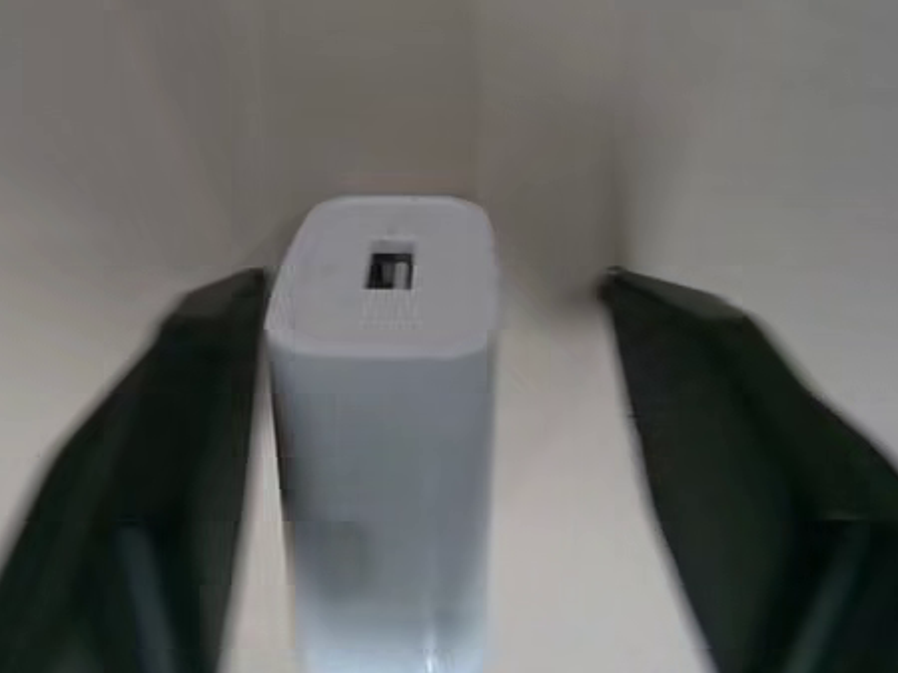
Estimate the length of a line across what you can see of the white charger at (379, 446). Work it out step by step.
Real span ≈ 2.3 cm
Opposite edges: (278, 446), (491, 446)
Apparent span = 491 − 278 = 213 px
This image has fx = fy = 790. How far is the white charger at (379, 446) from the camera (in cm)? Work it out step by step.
Distance = focal length × real span ÷ apparent span = 790 × 2.3 ÷ 213 = 8.5 cm
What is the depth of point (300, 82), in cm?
9.9
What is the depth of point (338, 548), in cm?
8.8
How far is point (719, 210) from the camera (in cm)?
10.0
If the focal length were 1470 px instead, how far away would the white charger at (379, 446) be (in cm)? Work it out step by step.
Distance = focal length × real span ÷ apparent span = 1470 × 2.3 ÷ 213 = 15.9 cm
